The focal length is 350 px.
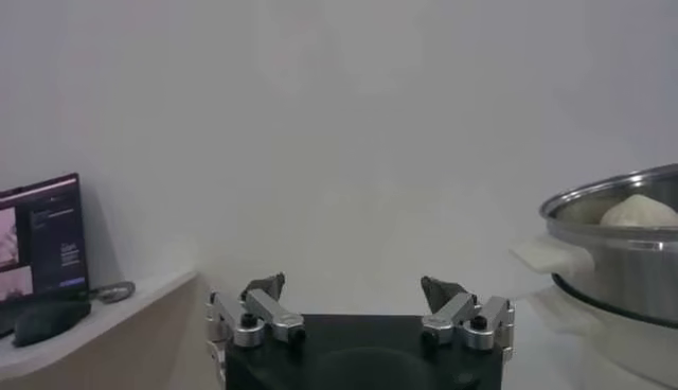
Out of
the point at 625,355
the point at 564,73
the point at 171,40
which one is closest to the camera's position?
the point at 625,355

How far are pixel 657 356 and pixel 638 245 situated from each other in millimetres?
84

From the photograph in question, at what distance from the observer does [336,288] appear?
69.2 centimetres

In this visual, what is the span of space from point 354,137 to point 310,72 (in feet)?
0.487

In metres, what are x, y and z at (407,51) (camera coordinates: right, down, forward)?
(0.126, -0.275, 0.642)

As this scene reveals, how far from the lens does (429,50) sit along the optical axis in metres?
0.638

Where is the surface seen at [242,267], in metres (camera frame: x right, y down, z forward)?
(-0.198, 0.136, 0.714)

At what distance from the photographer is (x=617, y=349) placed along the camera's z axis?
0.284m

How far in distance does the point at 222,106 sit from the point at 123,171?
257mm

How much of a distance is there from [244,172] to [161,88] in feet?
0.789

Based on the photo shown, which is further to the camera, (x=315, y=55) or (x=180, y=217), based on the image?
(x=180, y=217)

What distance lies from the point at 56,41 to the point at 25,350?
2.052 ft

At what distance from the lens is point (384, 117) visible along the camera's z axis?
0.655m

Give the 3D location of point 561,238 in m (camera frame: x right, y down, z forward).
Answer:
(0.206, 0.035, 0.320)

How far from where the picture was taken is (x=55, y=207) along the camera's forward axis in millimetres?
718

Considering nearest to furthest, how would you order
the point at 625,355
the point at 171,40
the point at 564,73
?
the point at 625,355 → the point at 564,73 → the point at 171,40

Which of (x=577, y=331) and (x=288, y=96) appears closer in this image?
(x=577, y=331)

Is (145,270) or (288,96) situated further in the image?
(145,270)

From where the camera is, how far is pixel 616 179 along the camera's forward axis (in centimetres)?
42.6

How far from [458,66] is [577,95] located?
0.719ft

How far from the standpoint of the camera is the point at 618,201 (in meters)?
0.418

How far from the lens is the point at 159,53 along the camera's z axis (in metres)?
0.696

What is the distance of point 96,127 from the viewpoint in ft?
2.381
